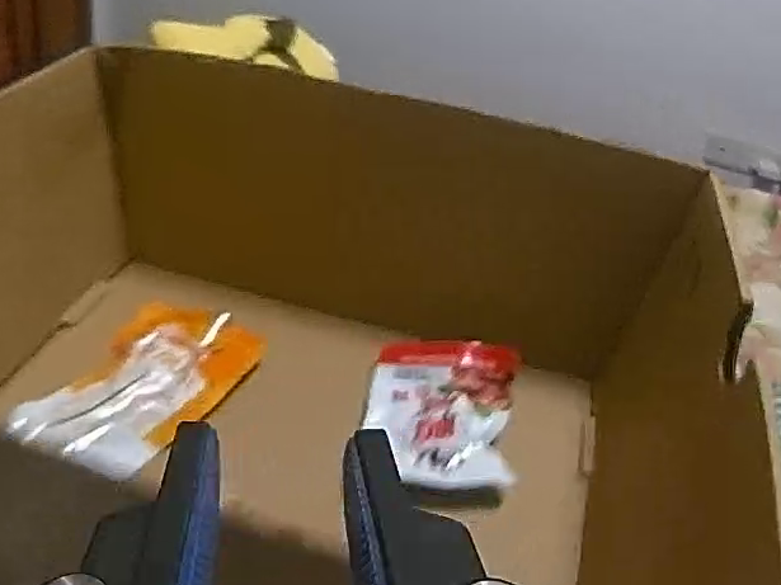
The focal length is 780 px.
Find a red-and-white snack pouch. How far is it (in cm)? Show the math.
Location: (448, 415)
Endpoints: (364, 412), (509, 420)
Apparent span = sqrt((509 - 364)**2 + (420 - 412)**2) = 145 px
Actual span ~ 6.4 cm
Distance from the camera = focal length * actual span / apparent span = 780 * 6.4 / 145 = 34.4 cm
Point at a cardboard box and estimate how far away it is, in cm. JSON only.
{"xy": [338, 193], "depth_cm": 37.2}
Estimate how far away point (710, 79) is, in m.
1.728
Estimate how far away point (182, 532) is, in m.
0.095
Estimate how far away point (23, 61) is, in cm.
121.0
